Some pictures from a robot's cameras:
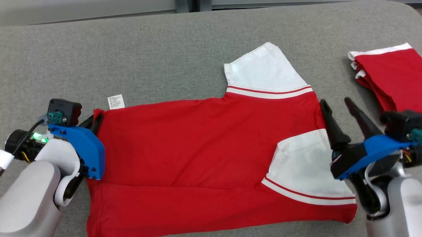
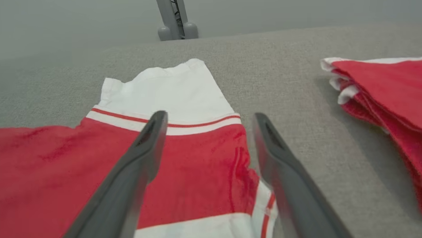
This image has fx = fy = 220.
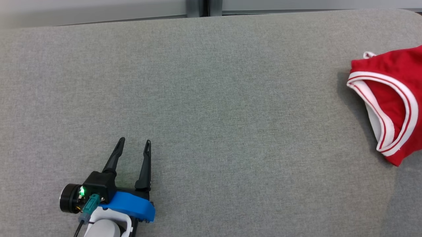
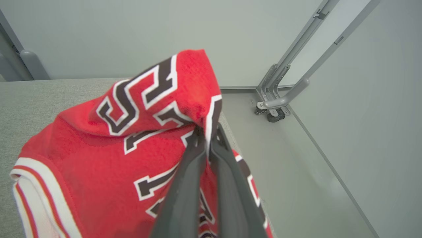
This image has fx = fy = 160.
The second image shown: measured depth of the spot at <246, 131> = 0.20 m
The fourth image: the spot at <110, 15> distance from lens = 0.45 m
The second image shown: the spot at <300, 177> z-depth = 0.07 m
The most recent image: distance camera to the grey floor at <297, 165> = 0.76 m
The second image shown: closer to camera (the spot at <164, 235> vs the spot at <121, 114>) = The spot at <164, 235>
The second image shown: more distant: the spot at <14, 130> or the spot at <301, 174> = The spot at <14, 130>
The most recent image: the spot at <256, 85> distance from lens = 0.93 m
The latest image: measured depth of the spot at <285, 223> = 0.59 m
